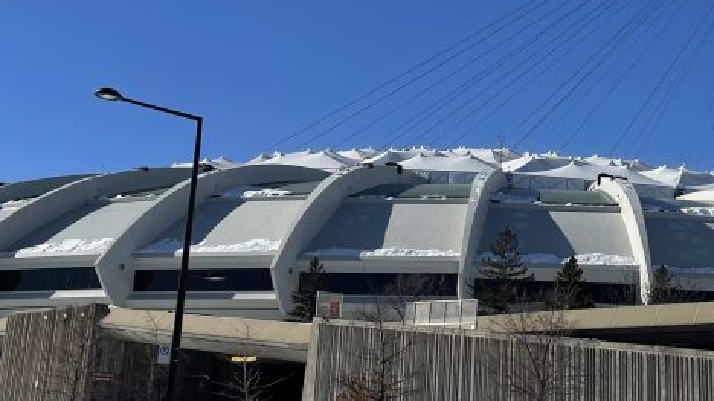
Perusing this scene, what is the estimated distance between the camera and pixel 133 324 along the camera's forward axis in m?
43.6

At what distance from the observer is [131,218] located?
63.5 metres

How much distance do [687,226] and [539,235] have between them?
9.07 metres

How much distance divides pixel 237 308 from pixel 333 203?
9758mm

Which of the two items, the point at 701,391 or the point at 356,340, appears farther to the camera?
the point at 356,340

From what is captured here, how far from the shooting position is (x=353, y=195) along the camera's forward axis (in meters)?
65.1

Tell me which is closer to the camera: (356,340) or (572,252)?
(356,340)

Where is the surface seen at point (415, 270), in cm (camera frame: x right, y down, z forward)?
(328, 380, 5395)

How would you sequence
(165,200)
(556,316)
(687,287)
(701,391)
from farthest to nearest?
(165,200)
(687,287)
(556,316)
(701,391)

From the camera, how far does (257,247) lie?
56723 millimetres

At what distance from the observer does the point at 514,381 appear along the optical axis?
3028cm

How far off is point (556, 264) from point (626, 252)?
4.46 m

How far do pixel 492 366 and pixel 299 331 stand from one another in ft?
34.7

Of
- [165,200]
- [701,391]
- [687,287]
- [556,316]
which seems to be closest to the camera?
[701,391]

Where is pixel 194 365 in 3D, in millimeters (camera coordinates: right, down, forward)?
(-6993, 7209, 45780)

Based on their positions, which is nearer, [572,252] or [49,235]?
[572,252]

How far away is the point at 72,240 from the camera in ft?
206

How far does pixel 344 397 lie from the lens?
35728 millimetres

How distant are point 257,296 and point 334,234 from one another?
6.16 meters

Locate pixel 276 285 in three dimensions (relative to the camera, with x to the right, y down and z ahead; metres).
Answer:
(-4.10, 4.48, 54.02)

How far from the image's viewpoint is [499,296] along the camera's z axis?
48.0 metres

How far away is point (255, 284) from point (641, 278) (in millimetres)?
21456

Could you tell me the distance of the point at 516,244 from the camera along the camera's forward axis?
181 feet
